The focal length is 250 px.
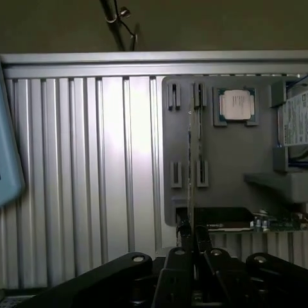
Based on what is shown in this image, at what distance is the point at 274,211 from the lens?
13.47 inches

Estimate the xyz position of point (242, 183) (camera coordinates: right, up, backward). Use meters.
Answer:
(0.128, -0.043, -0.357)

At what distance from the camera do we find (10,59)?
1.220ft

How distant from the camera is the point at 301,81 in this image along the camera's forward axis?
0.975 feet

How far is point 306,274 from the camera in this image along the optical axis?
0.279 feet

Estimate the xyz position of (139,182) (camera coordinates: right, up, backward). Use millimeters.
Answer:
(-20, -41, -369)

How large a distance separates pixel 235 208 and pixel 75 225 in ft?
0.74

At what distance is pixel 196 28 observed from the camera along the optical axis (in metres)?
1.20

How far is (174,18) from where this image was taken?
1203mm

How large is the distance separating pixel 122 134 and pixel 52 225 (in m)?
0.16

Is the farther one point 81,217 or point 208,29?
point 208,29

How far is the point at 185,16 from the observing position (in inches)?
47.35

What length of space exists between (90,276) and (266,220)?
263mm

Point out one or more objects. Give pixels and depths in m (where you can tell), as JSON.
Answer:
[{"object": "ram", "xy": [190, 167]}, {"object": "grey holder", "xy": [235, 161], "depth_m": 0.358}, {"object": "silver processor chip", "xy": [236, 104], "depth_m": 0.348}, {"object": "larger green expansion card", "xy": [254, 221], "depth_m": 0.295}]

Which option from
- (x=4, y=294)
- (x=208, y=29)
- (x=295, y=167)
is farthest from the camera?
(x=208, y=29)

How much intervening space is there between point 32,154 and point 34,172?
0.03m

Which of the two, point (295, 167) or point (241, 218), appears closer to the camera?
point (241, 218)

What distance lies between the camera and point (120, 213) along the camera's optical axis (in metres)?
0.37
